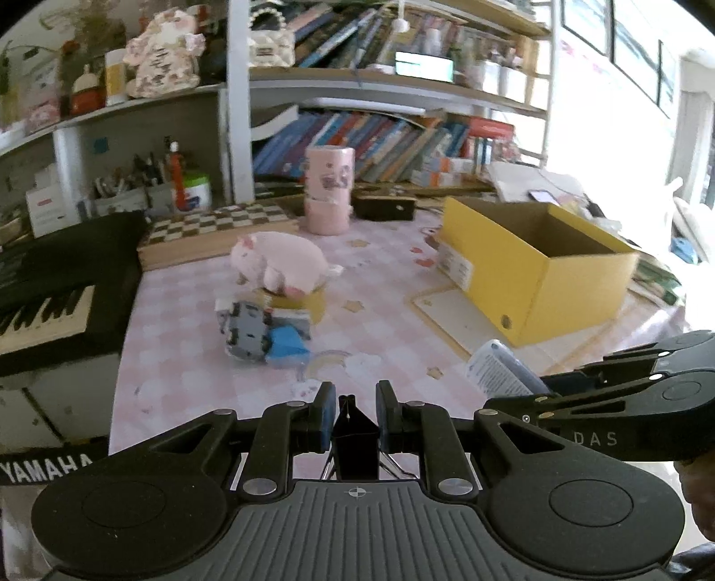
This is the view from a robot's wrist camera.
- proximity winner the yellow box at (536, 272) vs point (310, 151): yellow box at (536, 272)
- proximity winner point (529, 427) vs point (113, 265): point (529, 427)
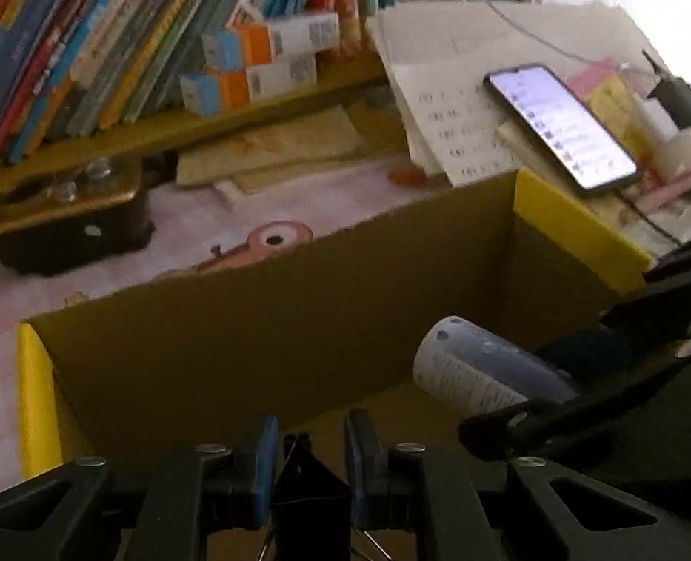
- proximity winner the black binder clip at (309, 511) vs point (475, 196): black binder clip at (309, 511)
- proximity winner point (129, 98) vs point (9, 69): point (9, 69)
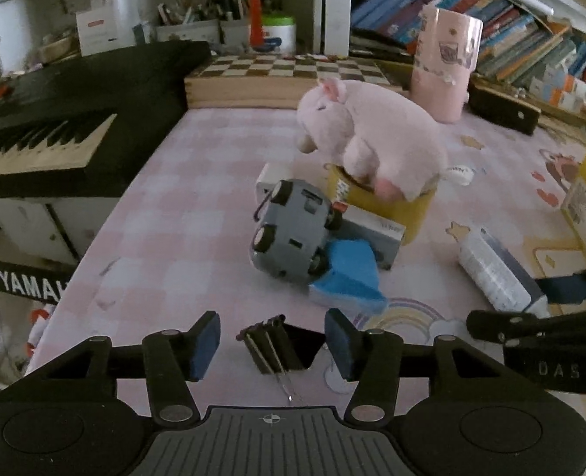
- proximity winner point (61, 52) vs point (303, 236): point (303, 236)
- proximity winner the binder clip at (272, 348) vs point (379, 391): point (379, 391)
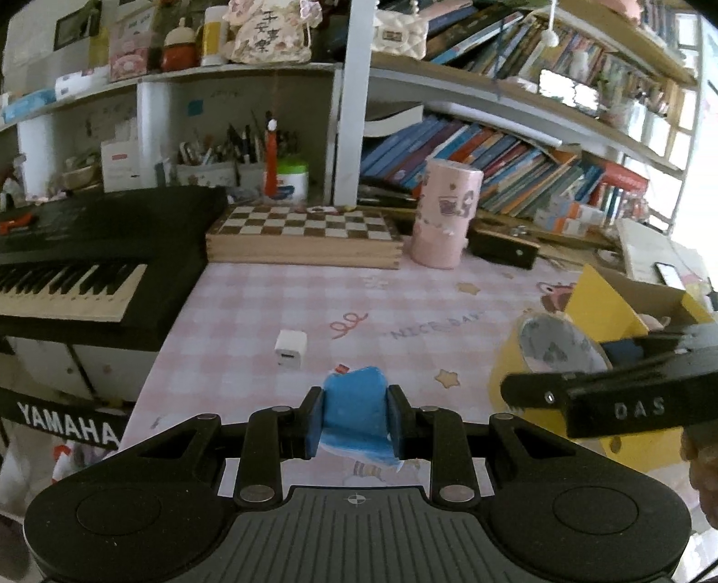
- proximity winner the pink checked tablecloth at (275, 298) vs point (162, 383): point (162, 383)
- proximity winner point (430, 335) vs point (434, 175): point (430, 335)
